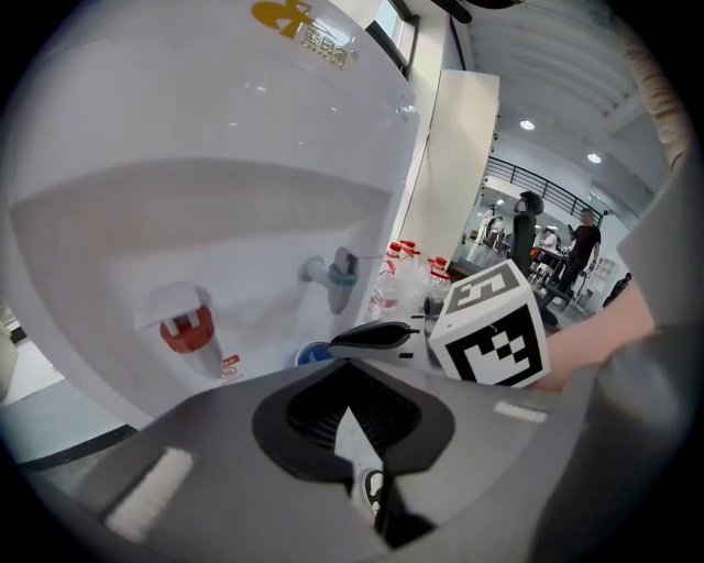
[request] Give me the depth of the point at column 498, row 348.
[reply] 2.5 in
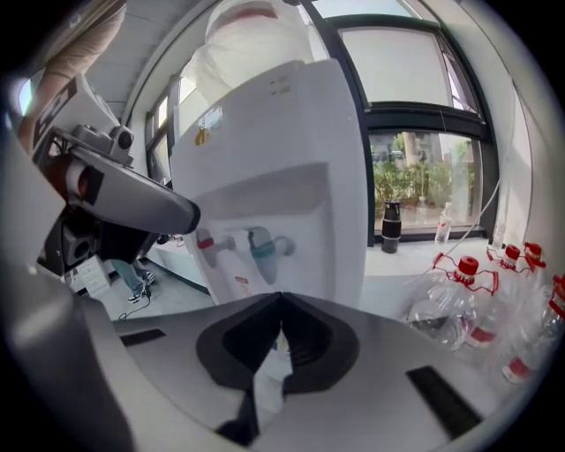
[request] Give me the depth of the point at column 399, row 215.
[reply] 18.7 in
